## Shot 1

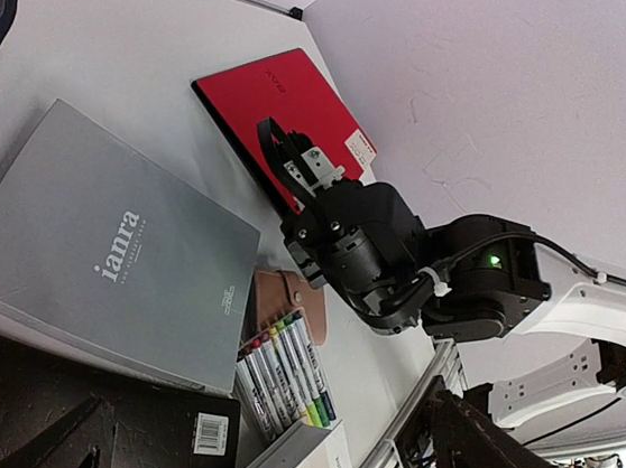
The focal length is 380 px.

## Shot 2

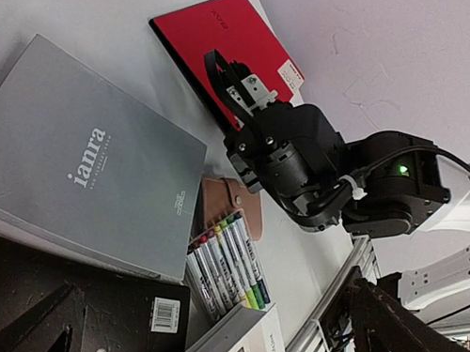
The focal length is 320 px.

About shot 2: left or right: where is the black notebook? Left.
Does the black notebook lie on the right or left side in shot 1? Left.
